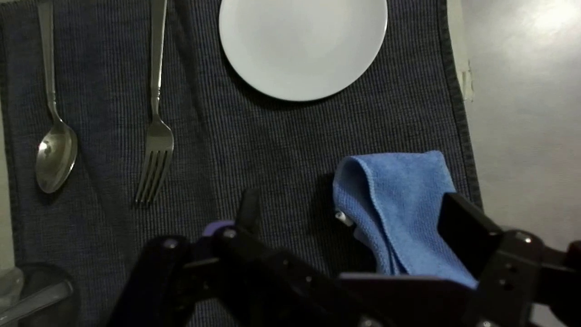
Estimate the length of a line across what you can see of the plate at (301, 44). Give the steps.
Physical size ≈ 13.1 cm
Opposite edges: (224, 50), (378, 50)
Apparent size = 378 - 224 = 154 px
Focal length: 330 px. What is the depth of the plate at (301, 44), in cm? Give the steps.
Depth = focal length × physical size / apparent size = 330 × 13.1 / 154 = 28.1 cm
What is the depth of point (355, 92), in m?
0.28
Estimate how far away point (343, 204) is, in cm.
25.2
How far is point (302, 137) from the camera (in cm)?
28.8
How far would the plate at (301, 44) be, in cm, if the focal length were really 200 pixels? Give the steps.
Depth = focal length × physical size / apparent size = 200 × 13.1 / 154 = 17.0 cm
